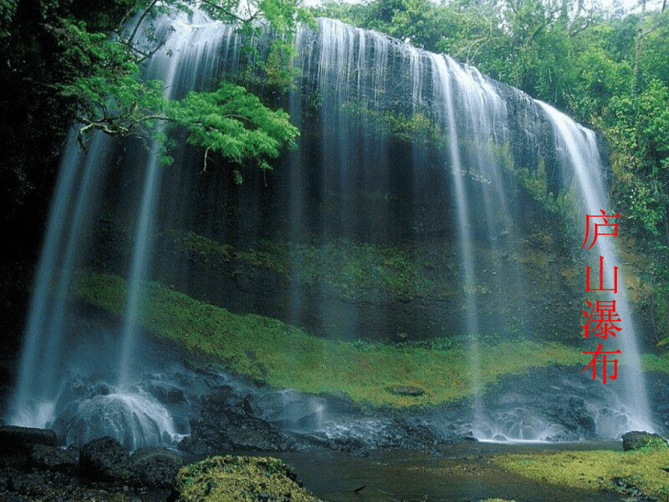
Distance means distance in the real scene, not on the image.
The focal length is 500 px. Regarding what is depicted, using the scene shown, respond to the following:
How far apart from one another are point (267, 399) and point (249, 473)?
6.51 metres

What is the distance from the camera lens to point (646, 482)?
211 inches

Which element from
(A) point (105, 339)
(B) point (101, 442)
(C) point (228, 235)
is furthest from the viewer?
(C) point (228, 235)

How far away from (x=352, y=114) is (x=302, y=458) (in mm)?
8287

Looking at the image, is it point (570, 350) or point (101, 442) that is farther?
point (570, 350)

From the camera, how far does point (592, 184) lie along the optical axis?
1460 centimetres

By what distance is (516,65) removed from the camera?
1800 cm

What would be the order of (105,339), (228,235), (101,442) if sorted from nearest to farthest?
1. (101,442)
2. (105,339)
3. (228,235)

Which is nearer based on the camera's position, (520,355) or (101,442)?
(101,442)

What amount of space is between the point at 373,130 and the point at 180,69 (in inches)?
197

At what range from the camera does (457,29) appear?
21297 millimetres

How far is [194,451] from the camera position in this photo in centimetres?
792

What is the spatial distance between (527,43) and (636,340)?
11.0 meters

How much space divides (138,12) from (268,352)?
8193 mm

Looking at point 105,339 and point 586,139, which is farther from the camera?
point 586,139

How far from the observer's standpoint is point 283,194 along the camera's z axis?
1408 cm

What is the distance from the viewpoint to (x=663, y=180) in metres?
15.4

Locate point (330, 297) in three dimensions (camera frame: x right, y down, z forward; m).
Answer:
(-0.10, 1.32, 14.10)

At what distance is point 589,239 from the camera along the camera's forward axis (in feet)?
49.3

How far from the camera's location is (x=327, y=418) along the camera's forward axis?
9867mm

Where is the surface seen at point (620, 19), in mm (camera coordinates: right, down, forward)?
(12278, -9923, 21469)

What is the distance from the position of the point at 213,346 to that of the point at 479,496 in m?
7.82

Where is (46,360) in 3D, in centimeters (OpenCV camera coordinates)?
(-623, 237, 1081)
